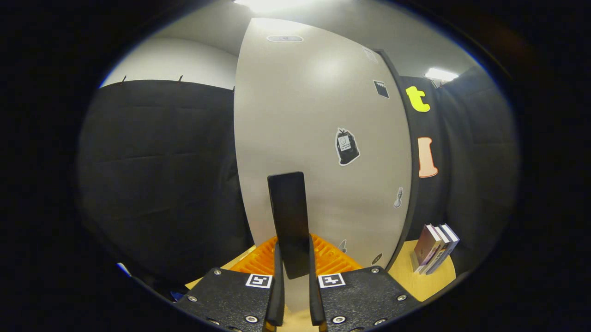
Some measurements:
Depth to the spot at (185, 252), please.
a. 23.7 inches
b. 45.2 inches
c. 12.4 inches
a
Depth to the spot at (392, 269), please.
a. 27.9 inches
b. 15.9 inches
b
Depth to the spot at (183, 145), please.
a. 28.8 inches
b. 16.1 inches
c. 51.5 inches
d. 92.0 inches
a
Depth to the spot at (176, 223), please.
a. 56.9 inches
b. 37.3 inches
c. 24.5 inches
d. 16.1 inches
c
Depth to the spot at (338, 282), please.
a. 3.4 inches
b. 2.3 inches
b
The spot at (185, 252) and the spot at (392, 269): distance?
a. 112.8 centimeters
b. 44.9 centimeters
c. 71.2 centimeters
a
